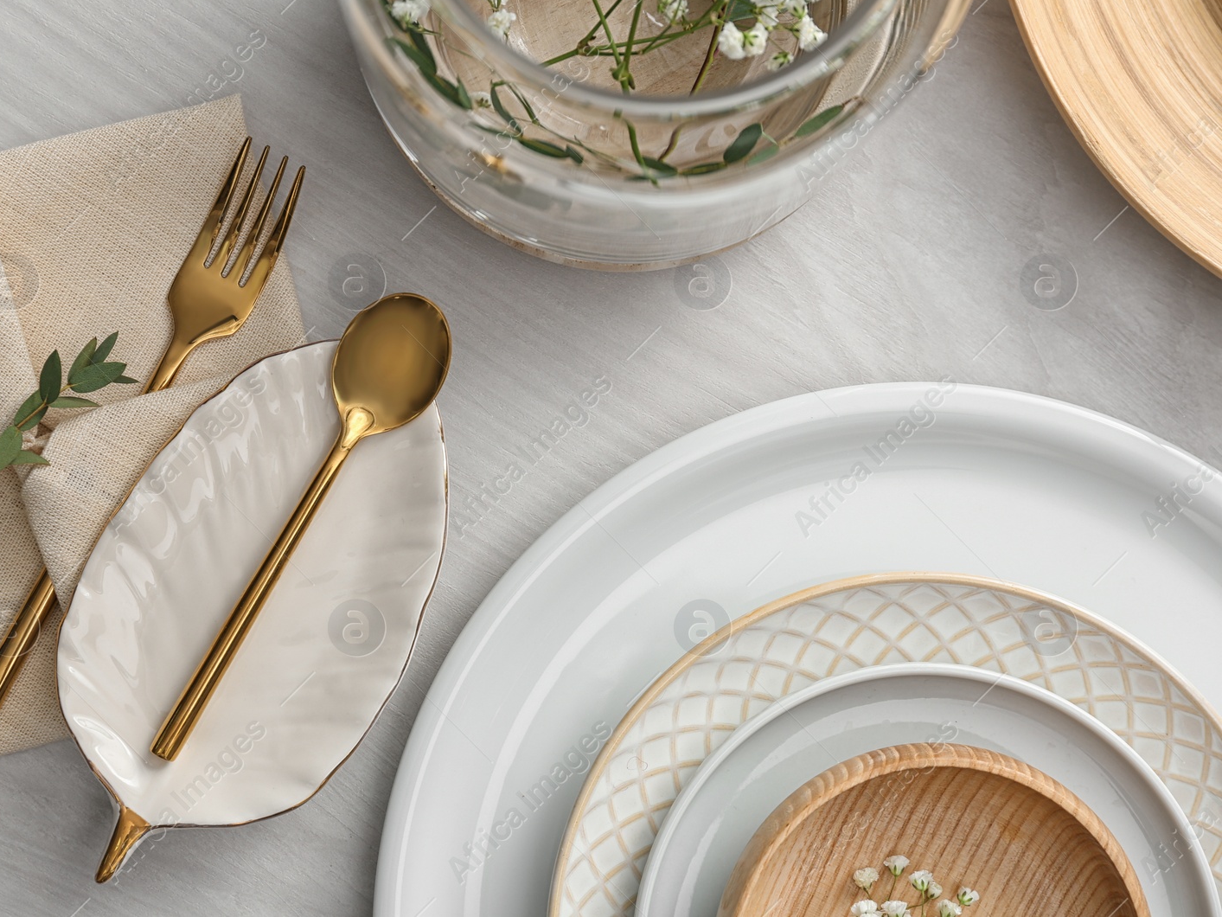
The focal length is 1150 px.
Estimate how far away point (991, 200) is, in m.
0.355
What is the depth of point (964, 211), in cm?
35.5
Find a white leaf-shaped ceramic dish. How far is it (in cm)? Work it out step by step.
Position in the image: (299, 624)
Edge pixels: (105, 877), (333, 346)
Size in the image = √((333 - 105)² + (877 - 346)²) = 578 px
True size ≈ 16.5 cm
Depth = focal length · true size / size in the image = 1150 · 16.5 / 578 = 32.8 cm
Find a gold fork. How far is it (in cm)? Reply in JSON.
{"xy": [195, 321], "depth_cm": 33.4}
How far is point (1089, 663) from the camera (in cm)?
32.7
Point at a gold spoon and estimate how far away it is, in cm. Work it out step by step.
Position in the image: (367, 405)
Edge pixels: (160, 754), (430, 301)
Size in the image = √((430 - 160)² + (754 - 301)²) = 527 px
True size ≈ 15.1 cm
Depth = focal length · true size / size in the image = 1150 · 15.1 / 527 = 33.0 cm
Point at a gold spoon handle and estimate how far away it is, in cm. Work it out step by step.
Position in the image: (257, 593)
Edge pixels: (160, 757), (364, 408)
Size in the image = √((364 - 160)² + (757 - 408)²) = 404 px
True size ≈ 11.5 cm
Depth = focal length · true size / size in the image = 1150 · 11.5 / 404 = 32.7 cm
